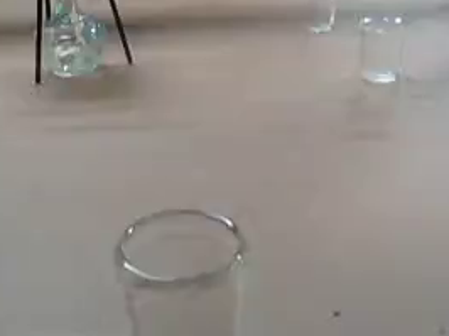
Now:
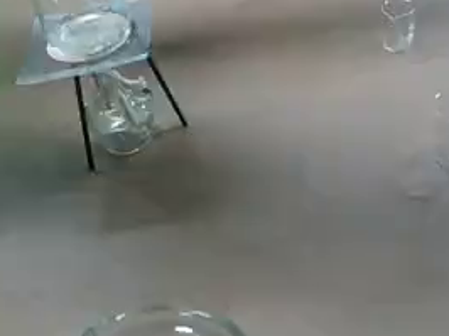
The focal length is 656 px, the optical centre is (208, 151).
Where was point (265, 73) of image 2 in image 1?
[204, 39]
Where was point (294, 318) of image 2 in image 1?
[243, 160]
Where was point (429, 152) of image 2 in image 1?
[355, 79]
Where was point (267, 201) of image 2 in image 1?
[211, 101]
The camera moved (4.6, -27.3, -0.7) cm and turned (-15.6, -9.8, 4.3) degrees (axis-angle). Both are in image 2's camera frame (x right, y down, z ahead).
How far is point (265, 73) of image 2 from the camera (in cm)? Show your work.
Same point in image 1: (204, 39)
Lens distortion: small
Corrected for the turn = (204, 39) rotated by (15.6, 9.8, -4.3) degrees = (306, -166)
Disparity in y = -166 − 73 = -239 px
Pixels from centre = -166 − 151 = -317 px
Depth = (focal length × move down − pixels from centre × move ahead) ÷ disparity = (656 × (-27.3) − (-317) × (-0.7)) ÷ (-239) = (-17908.8 − 221.9) ÷ (-239) = -18130.7 ÷ (-239) = 75.9 cm
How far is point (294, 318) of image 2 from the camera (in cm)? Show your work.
Same point in image 1: (243, 160)
Lens distortion: small
Corrected for the turn = (243, 160) rotated by (15.6, 9.8, -4.3) degrees = (355, -32)
Disparity in y = -32 − 318 = -350 px
Pixels from centre = -32 − 151 = -183 px
Depth = (focal length × move down − pixels from centre × move ahead) ÷ disparity = (656 × (-27.3) − (-183) × (-0.7)) ÷ (-350) = (-17908.8 − 128.1) ÷ (-350) = -18036.9 ÷ (-350) = 51.5 cm
